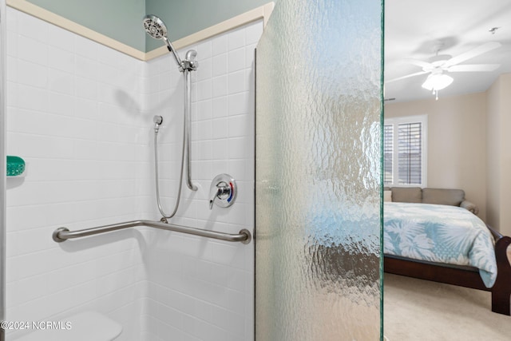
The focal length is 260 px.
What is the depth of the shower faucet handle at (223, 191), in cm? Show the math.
Edges: (223, 173), (223, 208)
Actual size ≈ 16.2 cm
Size in pixels = 208 − 173 = 35 px
Distance = focal length × actual size / size in pixels = 260 × 16.2 / 35 = 120.3 cm
